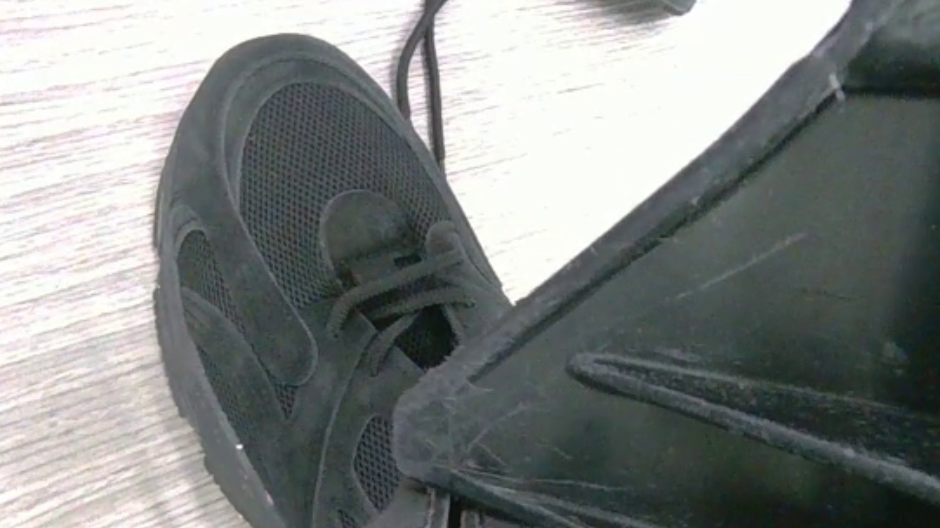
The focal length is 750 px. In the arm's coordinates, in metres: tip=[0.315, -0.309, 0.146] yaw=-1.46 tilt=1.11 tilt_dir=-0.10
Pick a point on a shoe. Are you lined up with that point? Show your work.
Shoe: pixel (329, 285)
Going straight down, the gripper lands at: (449, 471)
Offset right in the image ≈ -0.013 m
Offset up in the image ≈ 0.054 m
Image right, in the arm's axes = (cos(yaw), sin(yaw)) = (cos(-1.46), sin(-1.46)) = (0.111, -0.994)
Image up, in the arm's axes = (-sin(yaw), cos(yaw)) = (0.994, 0.111)
Move = offset right × image right + offset up × image up = -0.013 × (0.111, -0.994) + 0.054 × (0.994, 0.111) = (0.052, 0.019) m
Target = tip + move = (0.315, -0.309) + (0.052, 0.019) = (0.367, -0.290) m
Length of the move = √(0.052² + 0.019²) = 0.055 m
Lined up (within 0.02 m)? 0.055 ≥ 0.02, so no
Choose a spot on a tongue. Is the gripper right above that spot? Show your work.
Tongue: pixel (365, 224)
Going straight down, the gripper lands at: (449, 471)
Offset right in the image ≈ -0.004 m
Offset up in the image ≈ 0.073 m
Image right, in the arm's axes = (cos(yaw), sin(yaw)) = (cos(-1.46), sin(-1.46)) = (0.111, -0.994)
Image up, in the arm's axes = (-sin(yaw), cos(yaw)) = (0.994, 0.111)
Move = offset right × image right + offset up × image up = -0.004 × (0.111, -0.994) + 0.073 × (0.994, 0.111) = (0.072, 0.012) m
Target = tip + move = (0.315, -0.309) + (0.072, 0.012) = (0.387, -0.297) m
Length of the move = √(0.072² + 0.012²) = 0.073 m
Lined up (within 0.02 m)? 0.073 ≥ 0.02, so no
